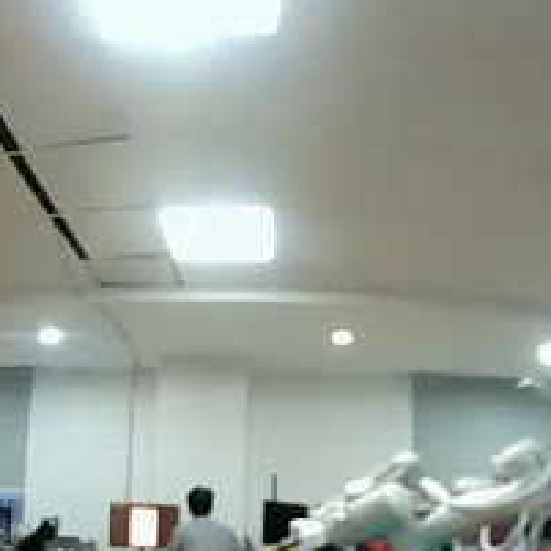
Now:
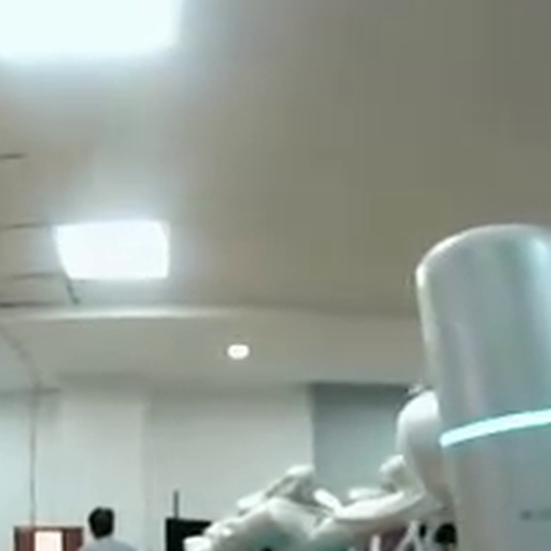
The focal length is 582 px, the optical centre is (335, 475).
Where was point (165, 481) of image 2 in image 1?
[265, 463]
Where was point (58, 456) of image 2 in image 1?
[157, 435]
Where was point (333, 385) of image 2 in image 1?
[435, 375]
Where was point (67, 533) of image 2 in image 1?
[163, 510]
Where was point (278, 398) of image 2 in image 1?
[380, 386]
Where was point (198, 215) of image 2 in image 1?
[305, 201]
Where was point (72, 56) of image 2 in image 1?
[180, 40]
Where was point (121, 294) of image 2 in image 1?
[226, 278]
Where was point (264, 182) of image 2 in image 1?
[373, 169]
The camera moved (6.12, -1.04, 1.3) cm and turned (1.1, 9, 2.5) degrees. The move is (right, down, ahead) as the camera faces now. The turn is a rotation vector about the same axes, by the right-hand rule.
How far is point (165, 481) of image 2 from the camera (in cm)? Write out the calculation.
Match in image 1: (265, 463)
Lens distortion: small
Without the rotation = (265, 463) rotated by (-1.1, -9, -2.5) degrees = (169, 479)
Shift in x = 169 − 165 = 4 px, too small to triangulate
Depth by eye ≈ 447.4 cm
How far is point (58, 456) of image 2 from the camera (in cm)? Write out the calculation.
Match in image 1: (157, 435)
Lens distortion: too large to triangulate
Depth by eye ≈ 433.4 cm
